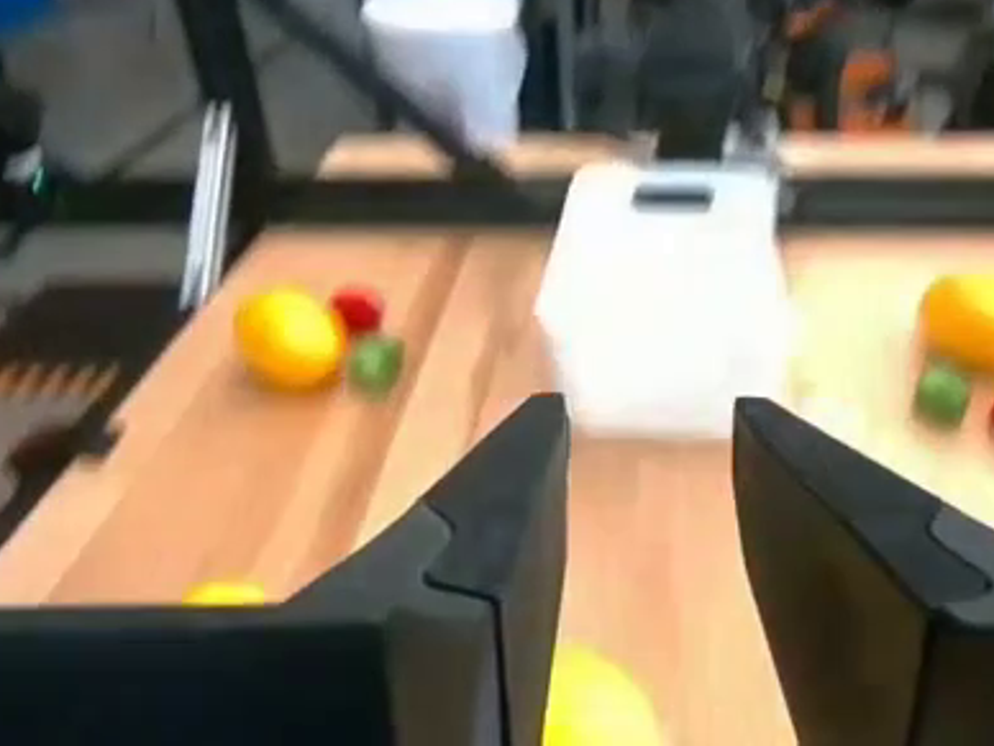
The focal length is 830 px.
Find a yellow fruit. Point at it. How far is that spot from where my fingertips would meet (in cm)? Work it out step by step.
Where the fingertips would meet: at (655, 432), depth ≈ 10.9 cm
Yellow fruit: at (990, 319), depth ≈ 48.7 cm
Ahead = object depth − fingertip depth = 48.7 − 10.9 = 37.8 cm
Right of the fingertips ≈ 23.5 cm
Down from the fingertips ≈ -0.2 cm
Straight-line distance = √(ahead² + right² + down²) = √(37.8² + 23.5² + (-0.2)²) = 44.5 cm
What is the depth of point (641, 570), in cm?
39.9
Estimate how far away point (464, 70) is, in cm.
232.0
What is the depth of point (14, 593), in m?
0.399
